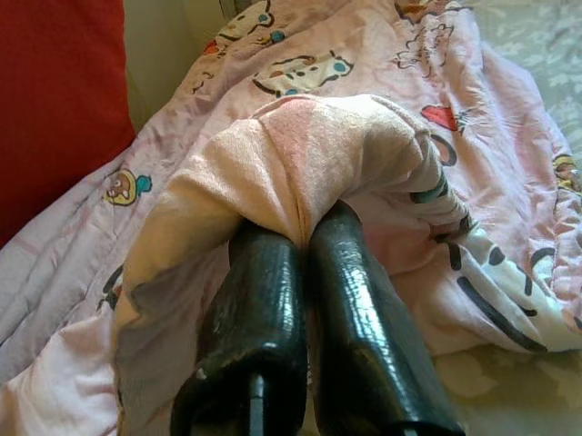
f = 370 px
Q1. camera to the point at (247, 155) distance pls
A1. 3.2 inches

Q2. Range to the point at (516, 356)?
A2. 13.6 inches

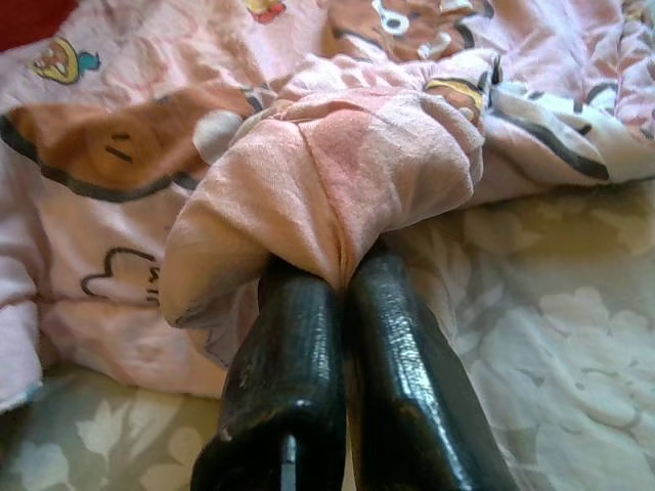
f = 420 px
Q3. camera to the point at (18, 193) distance pls
A3. 10.5 inches

Q4. Range to the point at (636, 319)?
A4. 9.5 inches

